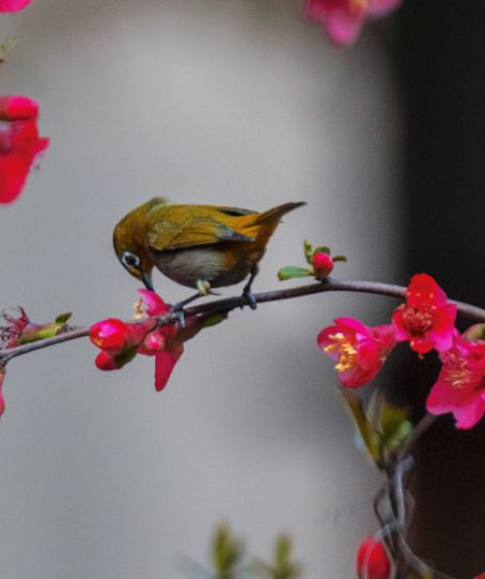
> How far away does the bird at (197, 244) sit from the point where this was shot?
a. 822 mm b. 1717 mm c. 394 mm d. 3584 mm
c
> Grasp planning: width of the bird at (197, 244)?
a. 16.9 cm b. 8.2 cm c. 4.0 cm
c
